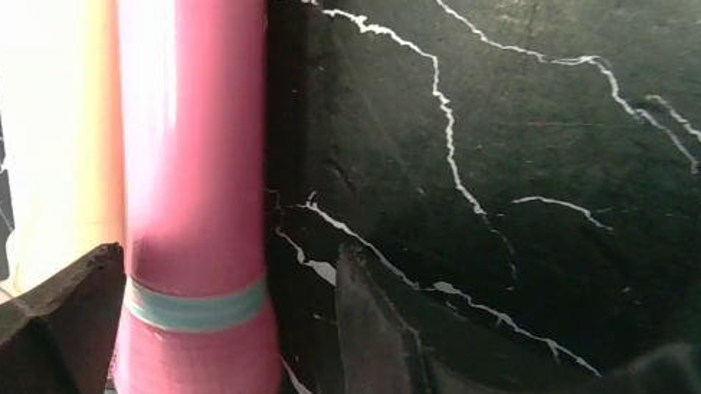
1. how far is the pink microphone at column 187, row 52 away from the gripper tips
about 49 millimetres
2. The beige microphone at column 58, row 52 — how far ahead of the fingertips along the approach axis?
about 48 millimetres
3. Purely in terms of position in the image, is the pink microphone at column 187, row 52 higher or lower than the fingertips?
higher
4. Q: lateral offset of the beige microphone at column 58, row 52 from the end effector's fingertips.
left: 43 millimetres
